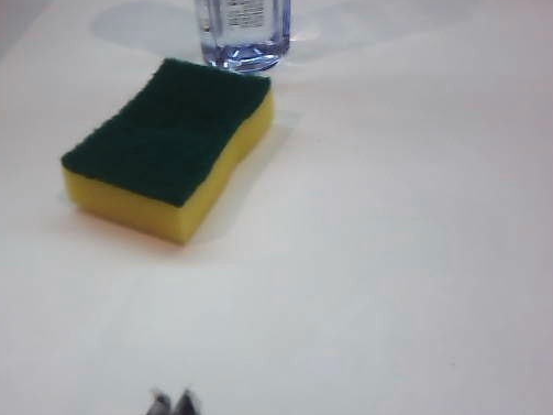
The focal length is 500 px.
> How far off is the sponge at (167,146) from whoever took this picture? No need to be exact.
The sponge at (167,146) sits 25 cm from the camera.
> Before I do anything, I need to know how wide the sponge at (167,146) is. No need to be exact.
Side to side, the width of the sponge at (167,146) is about 7 cm.
